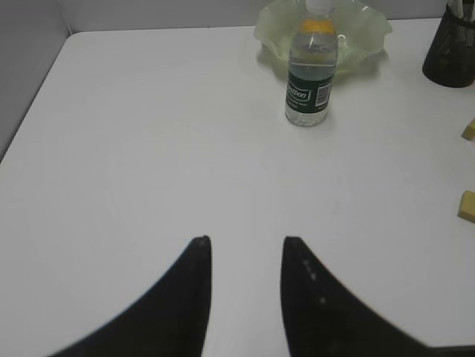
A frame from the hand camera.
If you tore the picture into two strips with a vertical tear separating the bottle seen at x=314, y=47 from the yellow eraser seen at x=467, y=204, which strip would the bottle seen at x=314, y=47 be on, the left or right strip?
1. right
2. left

2

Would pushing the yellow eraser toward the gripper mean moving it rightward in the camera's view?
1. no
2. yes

1

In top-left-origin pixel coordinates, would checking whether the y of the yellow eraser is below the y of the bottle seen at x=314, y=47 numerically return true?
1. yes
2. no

2

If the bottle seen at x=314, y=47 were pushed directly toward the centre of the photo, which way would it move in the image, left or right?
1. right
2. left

2

